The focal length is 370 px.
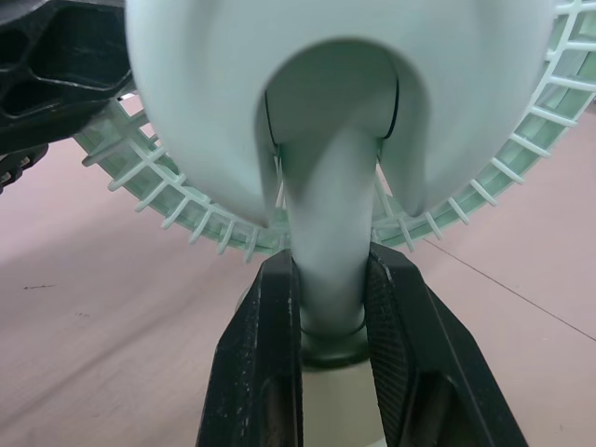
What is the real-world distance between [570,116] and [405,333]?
0.067 metres

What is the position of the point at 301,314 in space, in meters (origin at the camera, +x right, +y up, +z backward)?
(0.001, -0.021, -0.090)

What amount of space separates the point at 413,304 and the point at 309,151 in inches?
1.30

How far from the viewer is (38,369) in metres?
0.213

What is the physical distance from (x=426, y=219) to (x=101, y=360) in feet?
0.668

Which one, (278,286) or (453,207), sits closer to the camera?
(278,286)

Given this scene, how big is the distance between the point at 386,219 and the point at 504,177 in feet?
0.105

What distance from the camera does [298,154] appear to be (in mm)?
64

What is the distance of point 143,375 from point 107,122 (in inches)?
6.57

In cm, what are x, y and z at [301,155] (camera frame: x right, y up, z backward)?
(0.1, 1.3, -6.4)

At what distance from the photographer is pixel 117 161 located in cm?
8.5

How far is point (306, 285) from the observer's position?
0.083 metres

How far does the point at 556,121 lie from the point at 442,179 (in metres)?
0.047

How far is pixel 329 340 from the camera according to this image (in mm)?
92

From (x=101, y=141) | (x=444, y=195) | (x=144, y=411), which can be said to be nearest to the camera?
(x=444, y=195)

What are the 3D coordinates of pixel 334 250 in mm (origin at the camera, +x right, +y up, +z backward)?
(8, -4, -75)

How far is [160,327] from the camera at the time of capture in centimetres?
22.5

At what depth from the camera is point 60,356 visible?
218 millimetres

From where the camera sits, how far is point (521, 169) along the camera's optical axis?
0.090 metres

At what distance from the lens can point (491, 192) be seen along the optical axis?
0.094m

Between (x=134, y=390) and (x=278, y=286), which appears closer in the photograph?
(x=278, y=286)

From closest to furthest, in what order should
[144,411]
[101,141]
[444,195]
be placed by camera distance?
1. [444,195]
2. [101,141]
3. [144,411]
